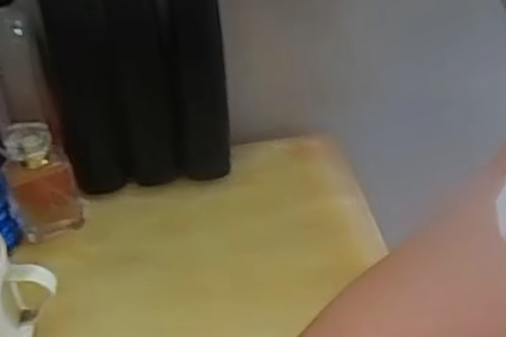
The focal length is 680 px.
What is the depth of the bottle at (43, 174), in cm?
58.9
